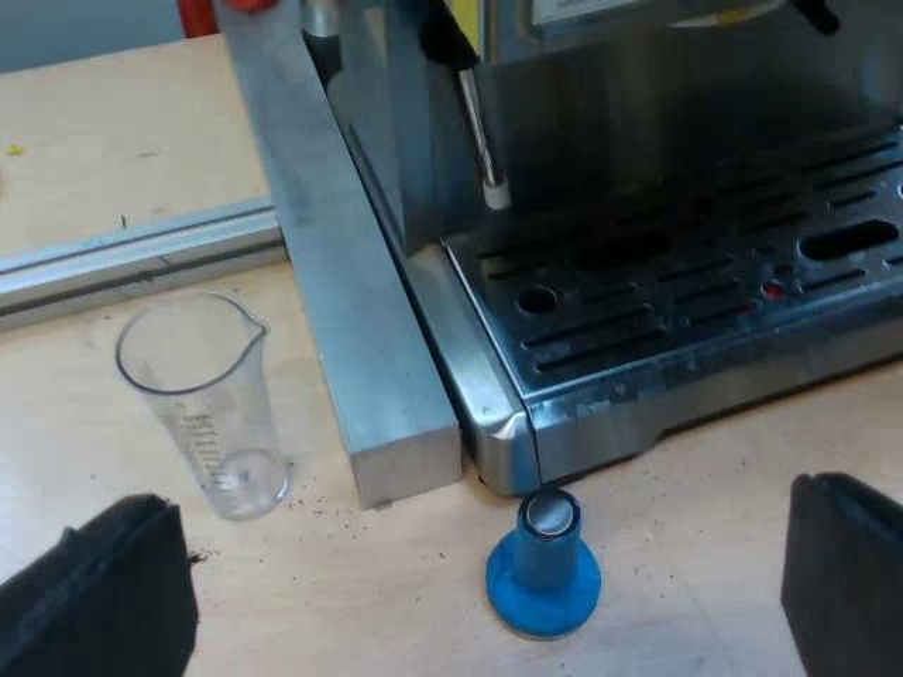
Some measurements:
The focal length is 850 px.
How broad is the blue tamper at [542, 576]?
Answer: 48 millimetres
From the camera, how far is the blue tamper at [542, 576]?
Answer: 344 millimetres
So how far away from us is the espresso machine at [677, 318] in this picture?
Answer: 404 millimetres
